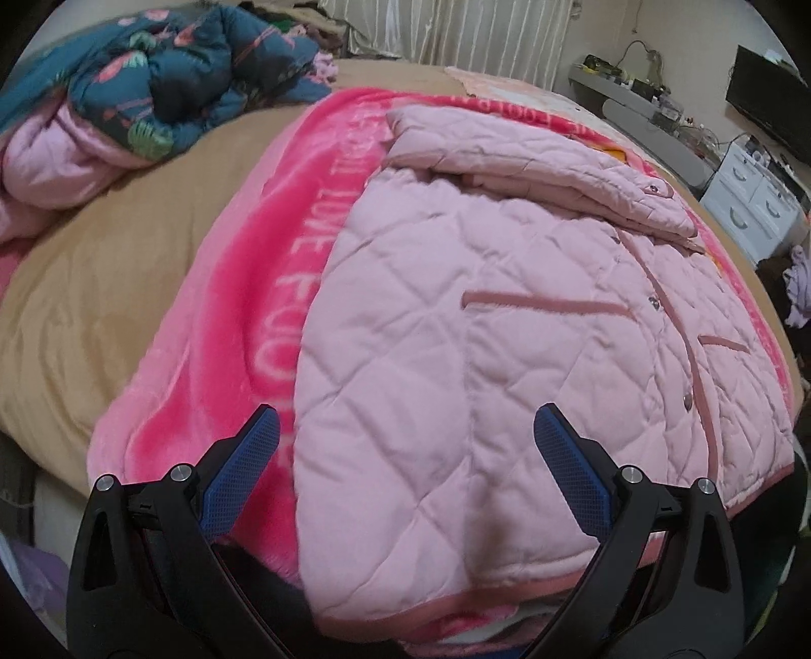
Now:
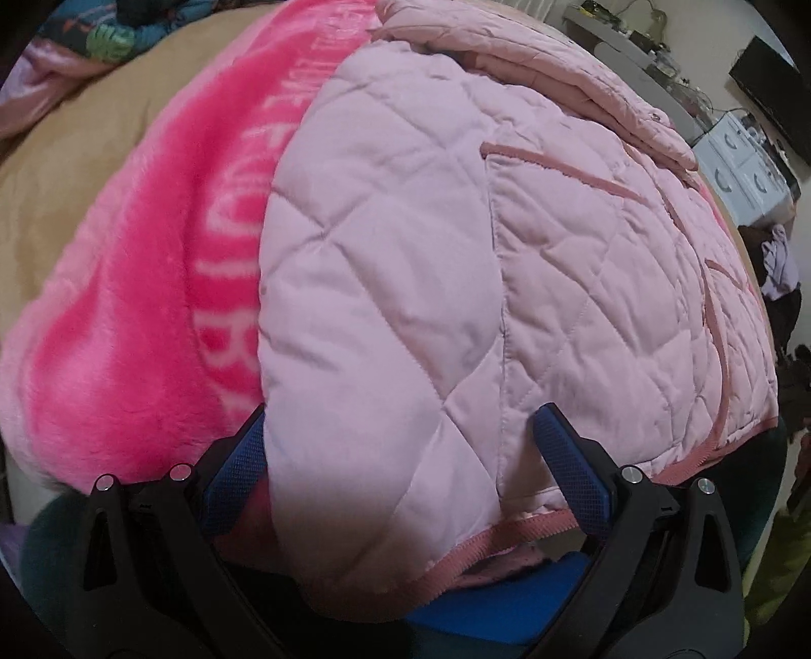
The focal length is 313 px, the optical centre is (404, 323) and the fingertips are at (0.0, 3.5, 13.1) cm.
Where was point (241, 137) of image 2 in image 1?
[275, 285]
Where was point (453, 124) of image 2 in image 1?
[440, 278]
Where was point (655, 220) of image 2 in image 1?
[628, 326]
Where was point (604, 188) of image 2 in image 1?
[575, 311]
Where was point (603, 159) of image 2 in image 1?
[586, 269]
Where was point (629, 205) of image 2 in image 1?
[599, 321]
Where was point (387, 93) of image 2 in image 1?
[387, 250]
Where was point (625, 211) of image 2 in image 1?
[595, 329]
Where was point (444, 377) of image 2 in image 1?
[417, 488]
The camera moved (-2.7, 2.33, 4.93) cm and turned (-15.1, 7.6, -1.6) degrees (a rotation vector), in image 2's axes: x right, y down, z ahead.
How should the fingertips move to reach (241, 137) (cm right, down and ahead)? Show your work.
Same point in image 1: (275, 285)
Lens distortion: too large to triangulate
Estimated depth ≈ 14.2 cm
Right of the camera ≈ -9.6 cm
Down from the camera ≈ -11.0 cm
Offset = (right, down, depth) - fingertips = (-9.6, -11.0, 14.2) - (0.0, 3.5, 13.1) = (-9.6, -14.5, 1.1) cm
Between the fingers? no
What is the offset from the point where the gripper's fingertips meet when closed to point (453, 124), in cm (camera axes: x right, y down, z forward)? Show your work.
Same point in image 1: (440, 278)
Lens distortion: too large to triangulate
Estimated depth ≈ 13.7 cm
Right of the camera ≈ 2.6 cm
Down from the camera ≈ -10.3 cm
Offset = (right, down, depth) - fingertips = (2.6, -10.3, 13.7) - (0.0, 3.5, 13.1) = (2.6, -13.8, 0.6) cm
Between the fingers? no
